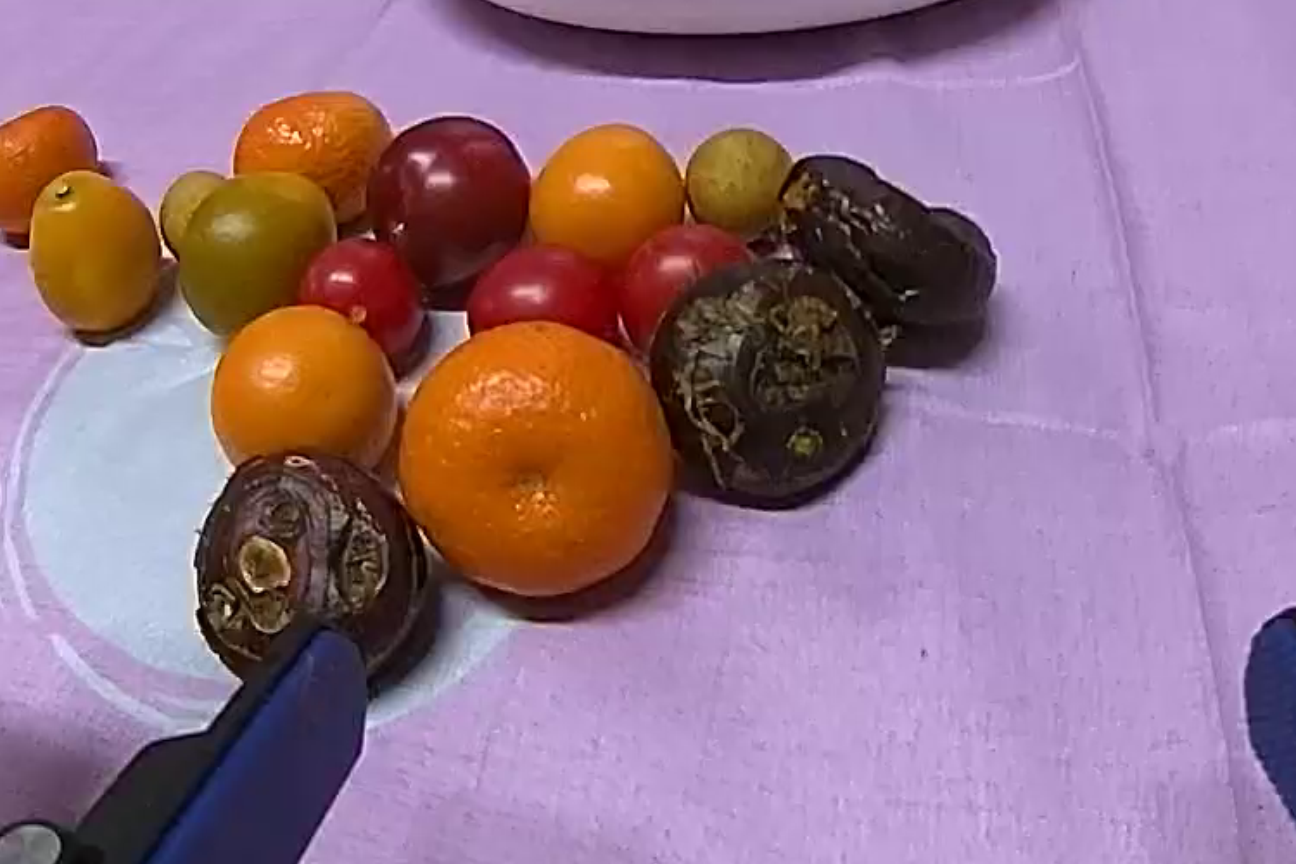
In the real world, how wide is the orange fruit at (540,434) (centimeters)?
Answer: roughly 4 cm
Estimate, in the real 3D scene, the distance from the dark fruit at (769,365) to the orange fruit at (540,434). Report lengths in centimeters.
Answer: Straight line: 4 cm.
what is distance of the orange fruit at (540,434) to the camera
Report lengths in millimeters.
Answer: Depth: 158 mm.
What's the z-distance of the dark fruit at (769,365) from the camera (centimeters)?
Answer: Roughly 18 cm.
